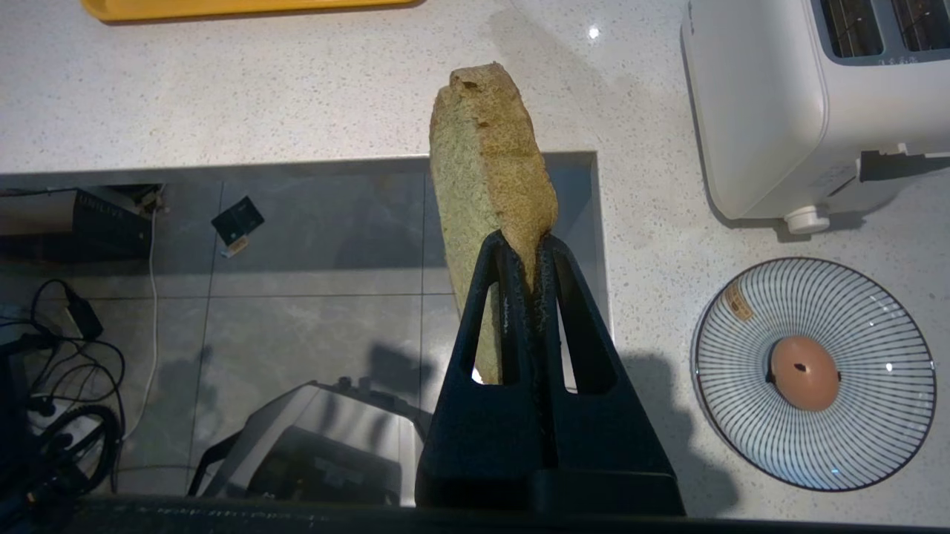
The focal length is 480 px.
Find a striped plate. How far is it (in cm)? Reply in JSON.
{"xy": [876, 415], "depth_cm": 38.0}
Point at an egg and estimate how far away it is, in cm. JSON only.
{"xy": [804, 371], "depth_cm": 35.9}
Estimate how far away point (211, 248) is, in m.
1.346
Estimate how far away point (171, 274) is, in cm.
133.4
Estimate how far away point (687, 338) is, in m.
0.416
